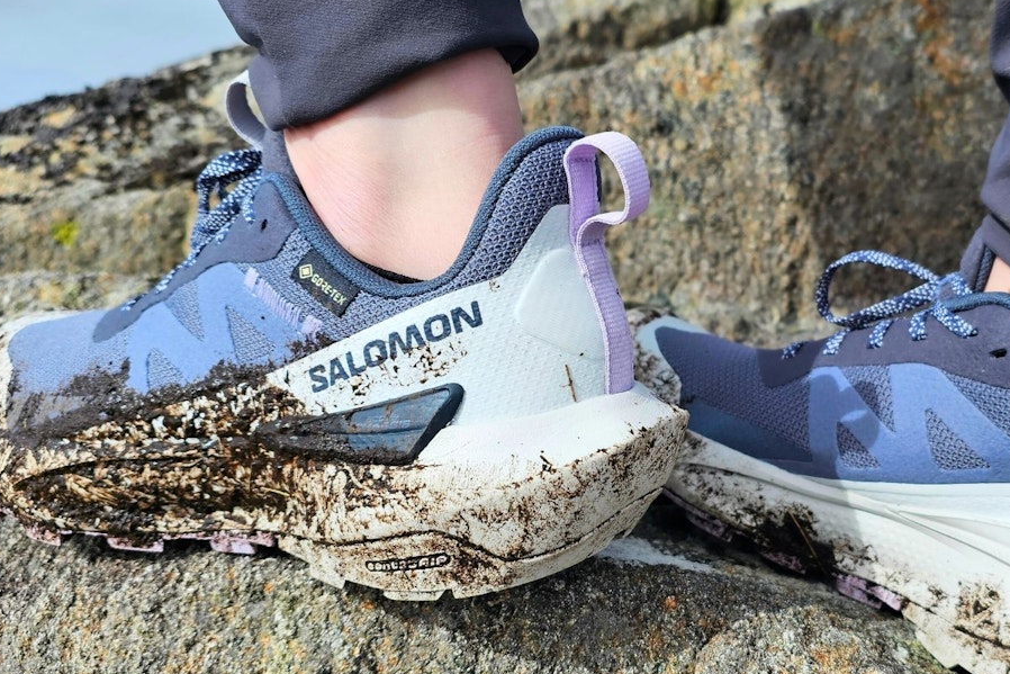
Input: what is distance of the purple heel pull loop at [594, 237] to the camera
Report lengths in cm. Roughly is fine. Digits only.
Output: 46
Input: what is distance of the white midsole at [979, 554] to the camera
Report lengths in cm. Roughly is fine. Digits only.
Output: 49
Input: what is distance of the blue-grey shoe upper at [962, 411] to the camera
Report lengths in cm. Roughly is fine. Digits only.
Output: 50
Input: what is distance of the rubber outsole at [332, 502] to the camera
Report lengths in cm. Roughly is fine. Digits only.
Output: 46
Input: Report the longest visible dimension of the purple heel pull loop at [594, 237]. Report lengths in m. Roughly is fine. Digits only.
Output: 0.09
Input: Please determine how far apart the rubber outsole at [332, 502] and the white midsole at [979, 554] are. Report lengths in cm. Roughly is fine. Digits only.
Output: 25
